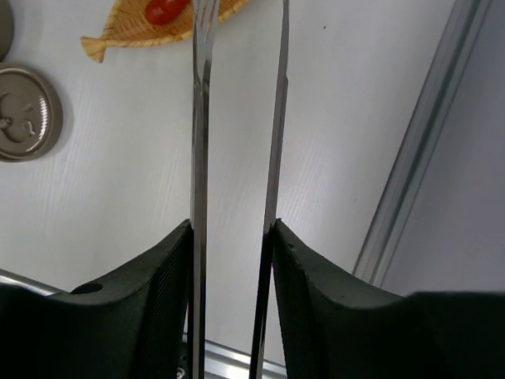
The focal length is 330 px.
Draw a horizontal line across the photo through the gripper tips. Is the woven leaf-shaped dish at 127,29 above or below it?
Above

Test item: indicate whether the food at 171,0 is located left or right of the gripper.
Left

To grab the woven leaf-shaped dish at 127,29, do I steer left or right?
Left

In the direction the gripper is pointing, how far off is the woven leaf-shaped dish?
26.1 cm

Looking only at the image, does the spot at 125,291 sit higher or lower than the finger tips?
Lower

